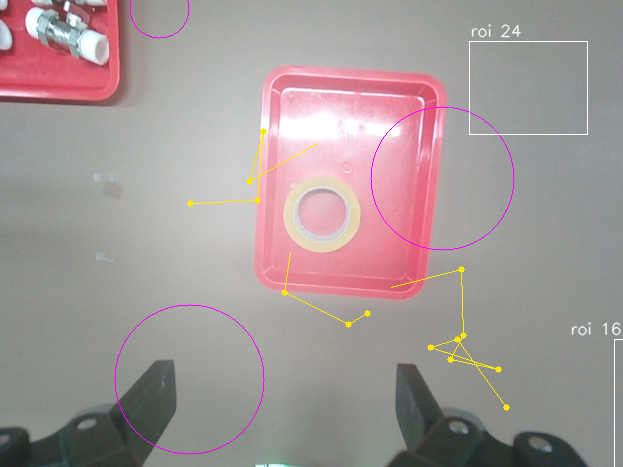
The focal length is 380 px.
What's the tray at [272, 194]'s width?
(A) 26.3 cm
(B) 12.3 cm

(A)

